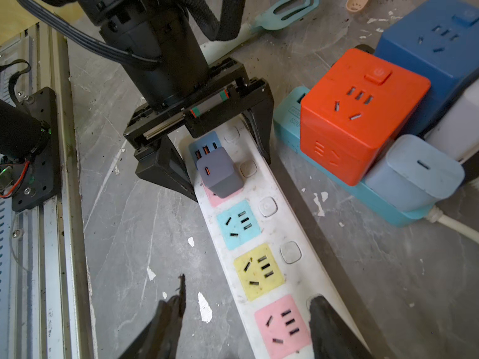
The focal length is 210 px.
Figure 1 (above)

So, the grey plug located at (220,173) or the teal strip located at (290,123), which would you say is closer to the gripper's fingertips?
grey plug

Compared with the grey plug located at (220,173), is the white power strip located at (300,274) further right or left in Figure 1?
right

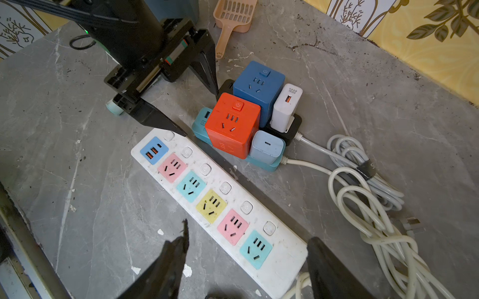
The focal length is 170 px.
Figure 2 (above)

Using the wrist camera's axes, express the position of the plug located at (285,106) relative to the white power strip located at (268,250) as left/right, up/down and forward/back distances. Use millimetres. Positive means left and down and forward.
-26, -186, 13

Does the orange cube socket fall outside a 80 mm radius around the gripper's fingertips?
yes

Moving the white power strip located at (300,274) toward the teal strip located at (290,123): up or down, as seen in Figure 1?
up

